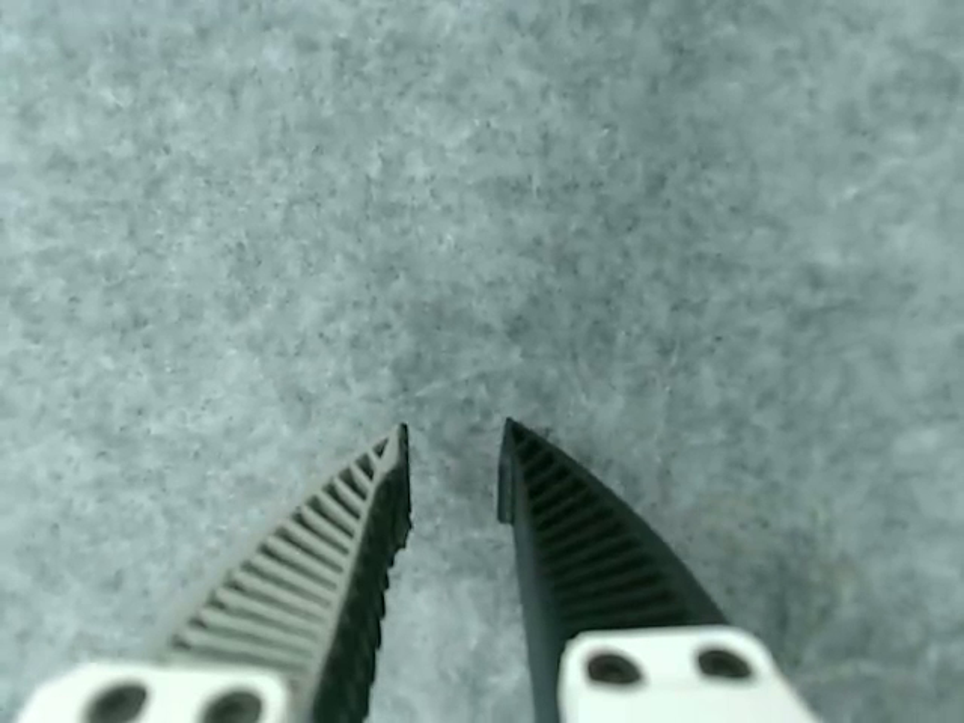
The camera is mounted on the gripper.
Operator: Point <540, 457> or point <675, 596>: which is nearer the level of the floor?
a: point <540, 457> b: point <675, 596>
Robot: a
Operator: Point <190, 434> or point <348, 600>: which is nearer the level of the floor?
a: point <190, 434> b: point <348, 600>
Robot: a
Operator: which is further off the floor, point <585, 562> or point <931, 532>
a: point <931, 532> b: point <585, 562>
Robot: b
